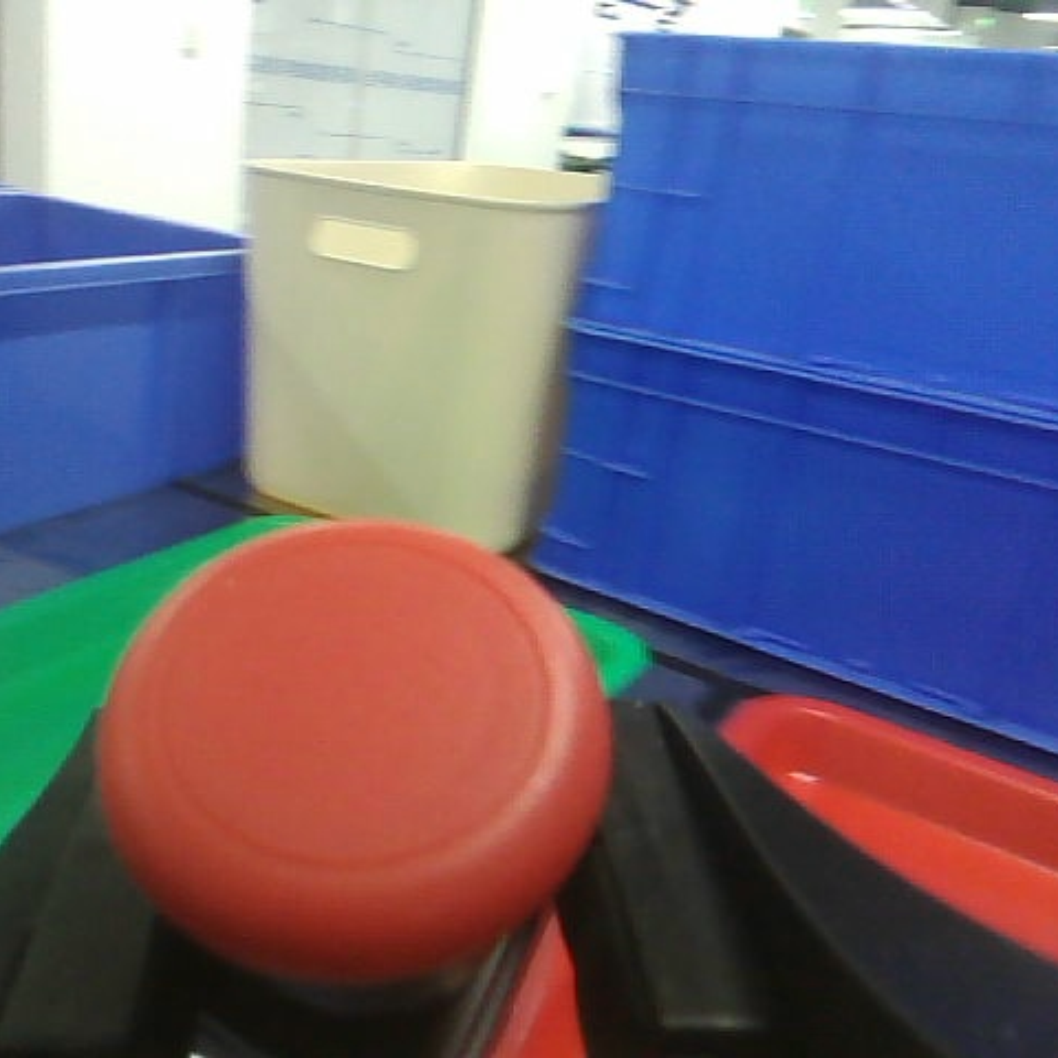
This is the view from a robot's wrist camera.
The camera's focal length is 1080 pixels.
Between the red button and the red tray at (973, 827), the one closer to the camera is the red button.
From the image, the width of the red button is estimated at 4.0 cm.
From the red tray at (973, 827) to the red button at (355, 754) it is 48.7 cm.
